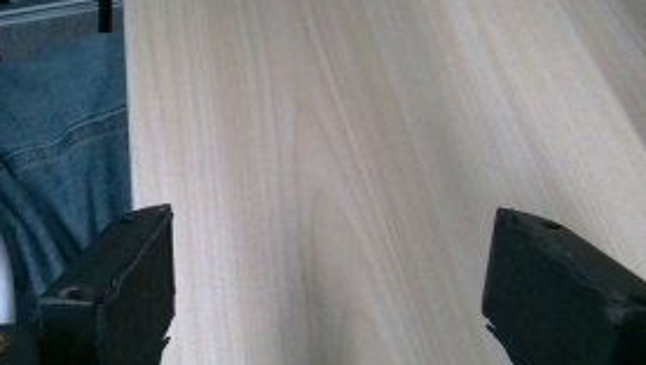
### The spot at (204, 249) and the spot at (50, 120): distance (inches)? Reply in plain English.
The 3D distance between the spot at (204, 249) and the spot at (50, 120) comes to 7.0in.

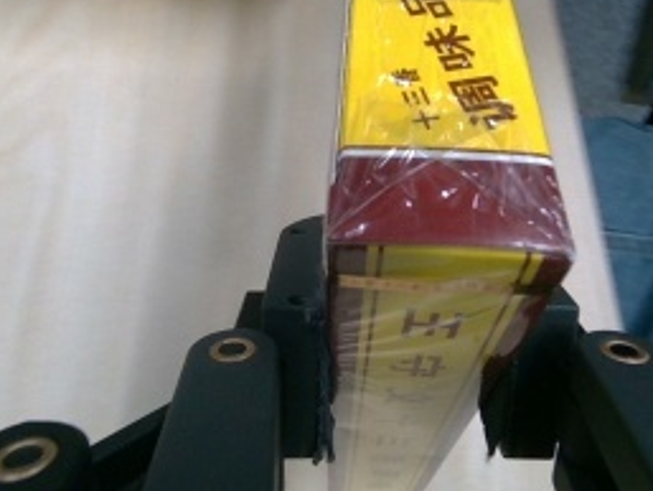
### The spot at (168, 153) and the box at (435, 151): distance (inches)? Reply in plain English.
The 3D distance between the spot at (168, 153) and the box at (435, 151) comes to 7.4in.

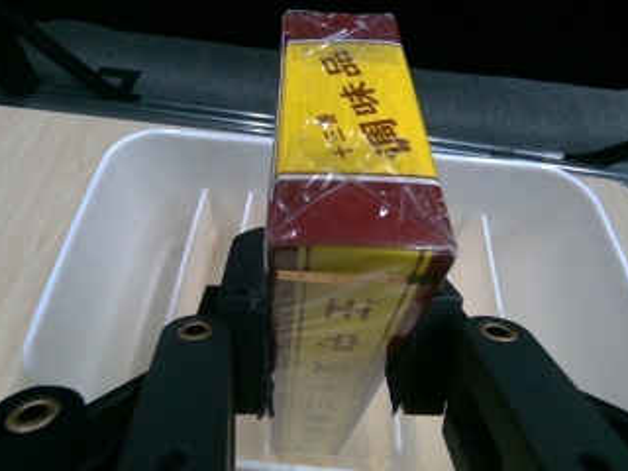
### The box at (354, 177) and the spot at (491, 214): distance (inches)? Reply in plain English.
The 3D distance between the box at (354, 177) and the spot at (491, 214) comes to 8.1in.

